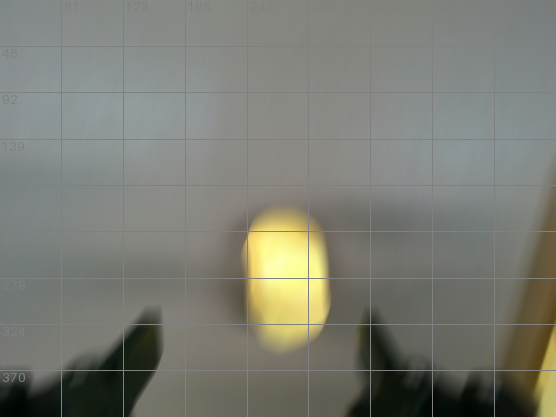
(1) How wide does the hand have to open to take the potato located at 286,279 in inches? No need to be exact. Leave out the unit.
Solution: 2
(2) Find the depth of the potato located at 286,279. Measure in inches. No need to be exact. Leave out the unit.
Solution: 8
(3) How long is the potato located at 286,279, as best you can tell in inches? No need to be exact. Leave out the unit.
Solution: 3
